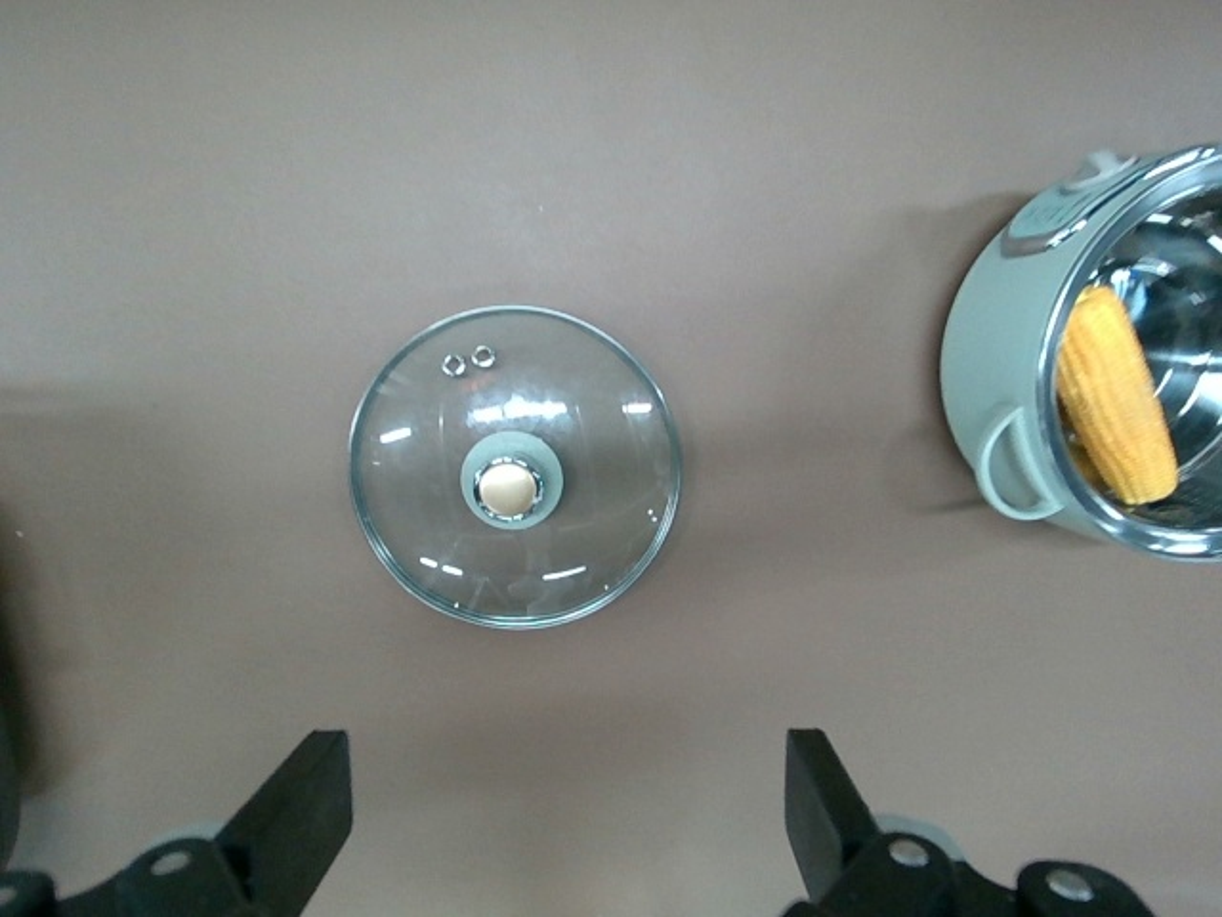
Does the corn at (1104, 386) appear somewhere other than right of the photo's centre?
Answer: no
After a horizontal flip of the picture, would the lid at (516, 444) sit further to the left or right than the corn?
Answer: right
